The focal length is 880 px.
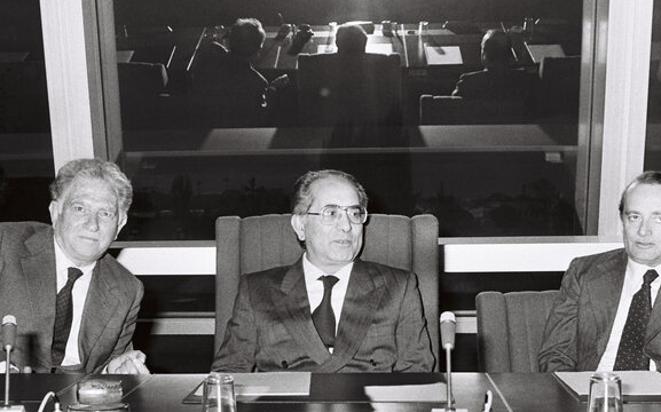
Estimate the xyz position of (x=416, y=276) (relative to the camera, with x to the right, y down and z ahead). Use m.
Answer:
(0.27, 0.22, 2.76)

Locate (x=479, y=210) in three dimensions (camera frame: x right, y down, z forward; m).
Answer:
(0.91, 0.02, 5.39)

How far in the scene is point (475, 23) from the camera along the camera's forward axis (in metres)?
4.93

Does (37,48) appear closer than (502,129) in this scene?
Yes

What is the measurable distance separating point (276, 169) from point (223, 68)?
1160 millimetres

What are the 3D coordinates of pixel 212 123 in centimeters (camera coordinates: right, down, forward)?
(-80, -56, 596)

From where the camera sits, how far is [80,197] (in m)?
2.66

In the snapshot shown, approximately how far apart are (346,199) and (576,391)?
39.6 inches

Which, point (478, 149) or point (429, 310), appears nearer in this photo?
point (429, 310)

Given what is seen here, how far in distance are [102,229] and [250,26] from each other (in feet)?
8.00

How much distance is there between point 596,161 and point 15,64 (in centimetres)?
305

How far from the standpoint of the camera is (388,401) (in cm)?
183

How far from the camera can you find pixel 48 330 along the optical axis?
263 centimetres

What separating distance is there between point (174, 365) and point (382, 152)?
1827 mm

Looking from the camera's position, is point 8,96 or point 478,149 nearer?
point 8,96

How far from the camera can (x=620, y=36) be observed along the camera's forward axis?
380cm

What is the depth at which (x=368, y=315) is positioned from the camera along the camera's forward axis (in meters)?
2.61

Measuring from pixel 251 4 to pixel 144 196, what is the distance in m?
1.22

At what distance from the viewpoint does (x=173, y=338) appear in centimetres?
395

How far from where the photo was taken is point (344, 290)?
8.84ft

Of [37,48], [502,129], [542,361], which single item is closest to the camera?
[542,361]

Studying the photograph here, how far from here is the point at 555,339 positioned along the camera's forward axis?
2752mm

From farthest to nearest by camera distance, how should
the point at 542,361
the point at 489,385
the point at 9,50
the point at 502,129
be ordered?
the point at 502,129, the point at 9,50, the point at 542,361, the point at 489,385
